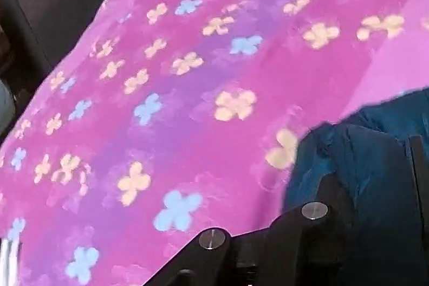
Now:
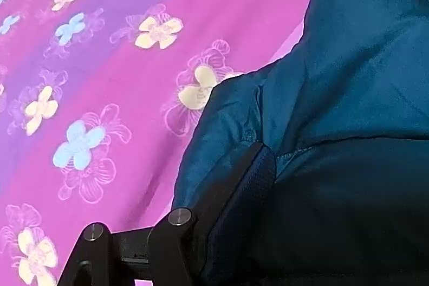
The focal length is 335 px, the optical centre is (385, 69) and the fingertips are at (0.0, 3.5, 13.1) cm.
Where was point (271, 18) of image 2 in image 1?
[335, 79]
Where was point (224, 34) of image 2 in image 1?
[296, 100]
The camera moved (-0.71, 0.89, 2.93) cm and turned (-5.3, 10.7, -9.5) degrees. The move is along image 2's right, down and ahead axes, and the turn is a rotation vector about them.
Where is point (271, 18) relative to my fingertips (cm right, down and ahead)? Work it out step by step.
Match in image 1: (335, 79)
Lens distortion: too large to triangulate
Estimated depth ≈ 23.0 cm
Right of the camera ≈ -8.3 cm
Down from the camera ≈ -3.7 cm
From the fingertips = (right, down, depth) − fingertips = (-8.3, -3.7, 23.0) − (0.0, 3.5, 13.1) = (-8.3, -7.2, 9.9) cm
Between the fingers? no
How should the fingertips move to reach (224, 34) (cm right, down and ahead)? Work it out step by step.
Match in image 1: (296, 100)
Lens distortion: too large to triangulate
Estimated depth ≈ 21.1 cm
Right of the camera ≈ -11.1 cm
Down from the camera ≈ -2.4 cm
From the fingertips = (right, down, depth) − fingertips = (-11.1, -2.4, 21.1) − (0.0, 3.5, 13.1) = (-11.1, -5.9, 8.0) cm
Between the fingers? no
